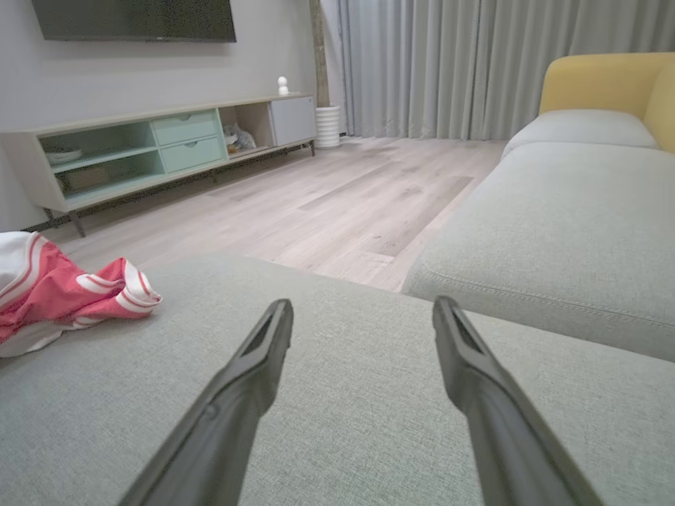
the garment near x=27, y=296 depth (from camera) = 37.1 centimeters
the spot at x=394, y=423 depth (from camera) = 23.9 centimeters
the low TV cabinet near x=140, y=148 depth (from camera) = 200.3 centimeters
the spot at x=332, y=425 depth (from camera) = 24.4 centimeters
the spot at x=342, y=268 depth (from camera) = 127.2 centimeters
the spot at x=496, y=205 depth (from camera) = 69.0 centimeters
